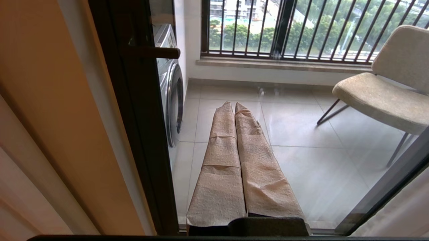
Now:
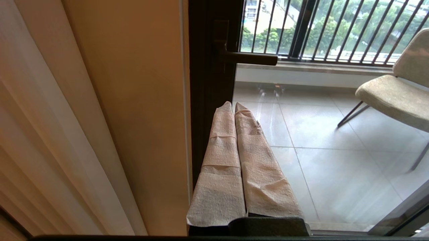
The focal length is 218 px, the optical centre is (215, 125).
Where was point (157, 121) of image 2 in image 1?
[74, 118]
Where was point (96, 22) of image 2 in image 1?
out of view
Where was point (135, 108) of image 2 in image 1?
[49, 105]
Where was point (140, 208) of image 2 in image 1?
[87, 206]
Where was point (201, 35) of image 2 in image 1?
[108, 31]
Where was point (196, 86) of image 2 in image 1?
[117, 82]
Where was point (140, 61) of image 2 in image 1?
[38, 58]
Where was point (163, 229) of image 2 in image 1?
[118, 228]
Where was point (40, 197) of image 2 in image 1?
out of view
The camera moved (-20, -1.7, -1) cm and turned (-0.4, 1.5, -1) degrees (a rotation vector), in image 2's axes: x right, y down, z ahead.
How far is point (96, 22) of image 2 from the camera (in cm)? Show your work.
Match in image 1: out of view, so can't triangulate
Depth ≈ 35.7 cm
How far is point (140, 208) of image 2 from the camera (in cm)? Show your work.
Match in image 1: (87, 206)
Lens distortion: small
Corrected for the turn = (87, 206) rotated by (0.4, -1.5, 1) degrees = (78, 203)
Shift in x = 78 − 140 = -62 px
Pixels from centre = 78 − 215 = -137 px
Depth = (focal length × move right − pixels from centre × move ahead) / shift = (218 × (-20) − (-137) × (-1)) / (-62) = (-4360 − 137) / (-62) = -4497 / (-62) = 72.5 cm
